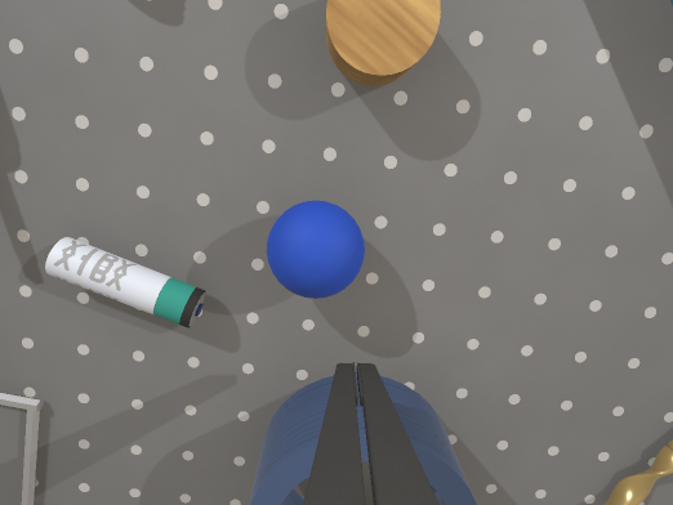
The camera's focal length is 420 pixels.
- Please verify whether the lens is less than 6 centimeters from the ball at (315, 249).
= no
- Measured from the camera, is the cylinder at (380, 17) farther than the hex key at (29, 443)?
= no
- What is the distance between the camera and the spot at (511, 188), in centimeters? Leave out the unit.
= 19.0
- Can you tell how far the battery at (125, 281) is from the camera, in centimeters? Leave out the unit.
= 17.8
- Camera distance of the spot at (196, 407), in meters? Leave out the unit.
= 0.212
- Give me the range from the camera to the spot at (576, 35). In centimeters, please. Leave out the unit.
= 17.5
